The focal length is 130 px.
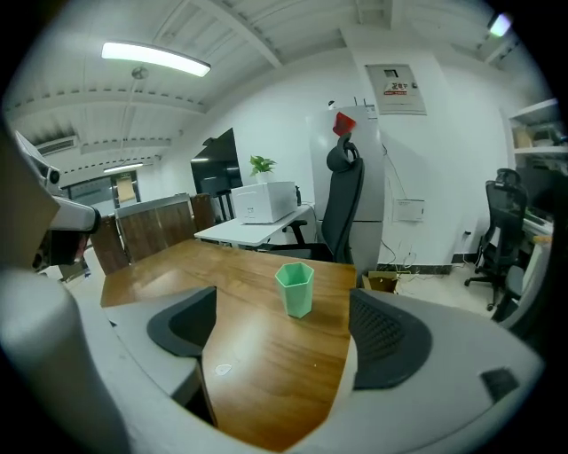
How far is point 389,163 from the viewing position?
95.8cm

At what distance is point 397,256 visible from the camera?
1.11m

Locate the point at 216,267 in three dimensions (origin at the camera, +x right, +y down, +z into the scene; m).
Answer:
(-0.232, 0.154, 0.464)

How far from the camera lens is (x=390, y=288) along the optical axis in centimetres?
91.0

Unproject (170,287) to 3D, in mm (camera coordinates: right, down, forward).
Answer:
(-360, 206, 352)

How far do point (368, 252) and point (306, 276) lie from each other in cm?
97.6

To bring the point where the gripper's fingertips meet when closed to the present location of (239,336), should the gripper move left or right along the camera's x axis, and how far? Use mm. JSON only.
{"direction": "left", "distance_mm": 68}

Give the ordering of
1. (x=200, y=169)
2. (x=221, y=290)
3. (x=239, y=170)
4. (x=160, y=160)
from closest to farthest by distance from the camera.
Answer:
(x=221, y=290)
(x=239, y=170)
(x=200, y=169)
(x=160, y=160)

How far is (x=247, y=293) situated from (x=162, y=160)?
5440mm

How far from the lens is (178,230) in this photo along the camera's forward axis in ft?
3.96

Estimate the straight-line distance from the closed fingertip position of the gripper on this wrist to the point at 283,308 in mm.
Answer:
203

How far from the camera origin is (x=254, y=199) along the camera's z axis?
808 millimetres

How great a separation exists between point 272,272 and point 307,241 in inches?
42.53

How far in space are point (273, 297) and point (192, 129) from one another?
3722 mm

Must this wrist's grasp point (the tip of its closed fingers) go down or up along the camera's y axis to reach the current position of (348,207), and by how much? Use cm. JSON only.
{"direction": "up", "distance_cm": 12.8}

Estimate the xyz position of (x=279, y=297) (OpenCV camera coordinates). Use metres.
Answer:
(-0.001, 0.171, 0.299)

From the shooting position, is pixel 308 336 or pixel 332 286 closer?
pixel 308 336

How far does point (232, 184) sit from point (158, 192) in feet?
14.90

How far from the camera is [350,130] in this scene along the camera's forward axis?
76.3 cm

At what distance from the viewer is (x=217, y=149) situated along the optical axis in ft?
4.78

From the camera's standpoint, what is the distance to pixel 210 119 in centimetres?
205.3

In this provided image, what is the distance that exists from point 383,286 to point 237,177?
5.916 feet

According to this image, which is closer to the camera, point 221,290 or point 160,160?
point 221,290

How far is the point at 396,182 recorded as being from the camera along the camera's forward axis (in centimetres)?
97.5

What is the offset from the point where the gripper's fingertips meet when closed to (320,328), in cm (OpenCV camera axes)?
(8.2, 13.4, 9.8)

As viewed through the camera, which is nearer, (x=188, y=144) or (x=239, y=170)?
(x=239, y=170)

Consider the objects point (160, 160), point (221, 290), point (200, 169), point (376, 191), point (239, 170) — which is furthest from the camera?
point (160, 160)
